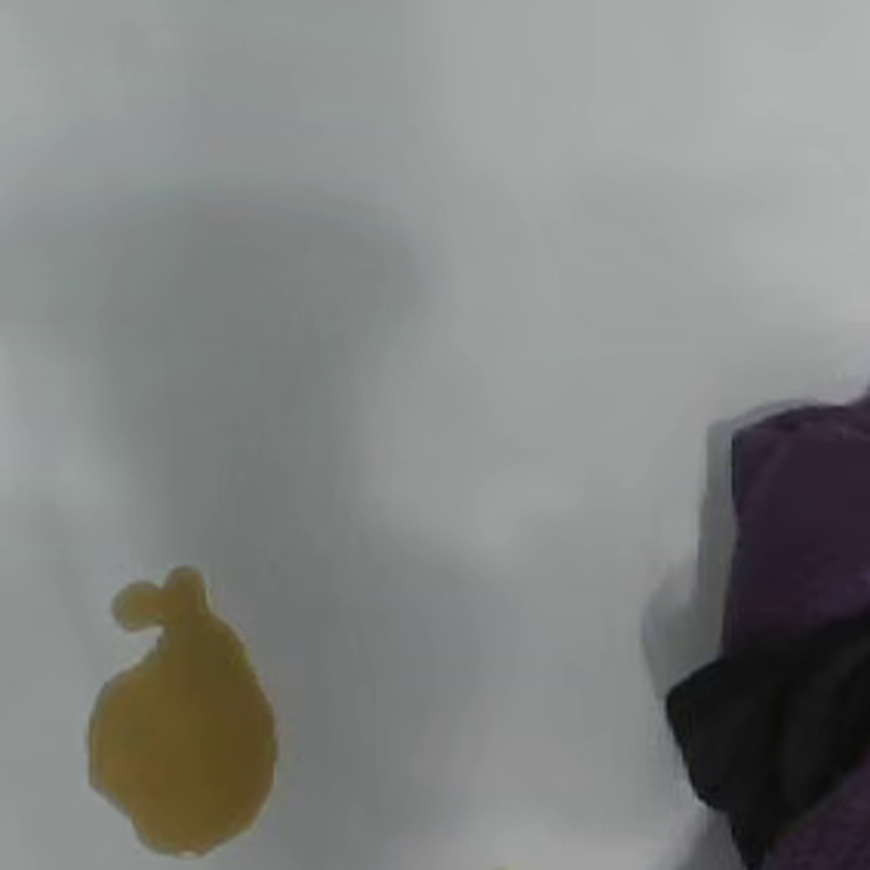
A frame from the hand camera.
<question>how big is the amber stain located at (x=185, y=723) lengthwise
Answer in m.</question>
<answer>0.058</answer>
